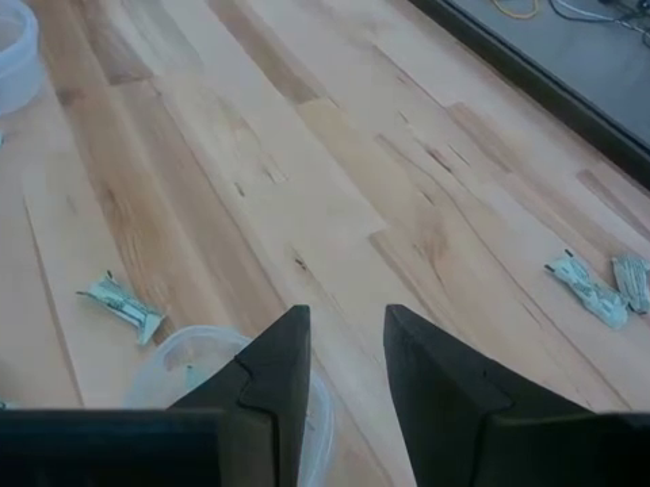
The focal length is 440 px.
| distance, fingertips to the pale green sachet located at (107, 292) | 19.8 cm |
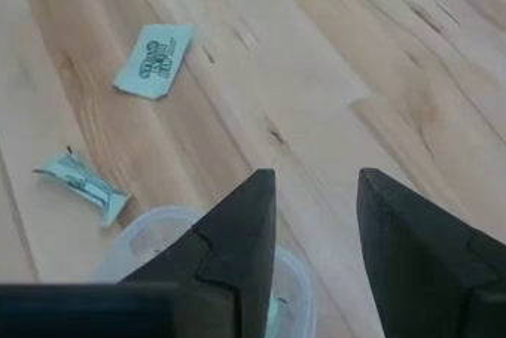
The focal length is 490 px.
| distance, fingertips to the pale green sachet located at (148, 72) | 23.1 cm |
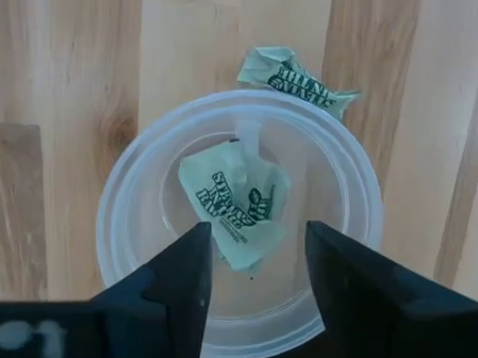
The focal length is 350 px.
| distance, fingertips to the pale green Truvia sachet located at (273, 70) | 8.9 cm |
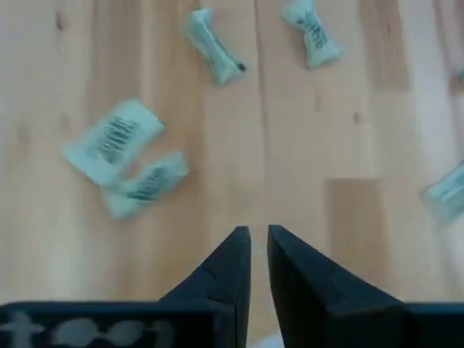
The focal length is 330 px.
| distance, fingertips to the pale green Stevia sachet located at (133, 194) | 13.0 cm |
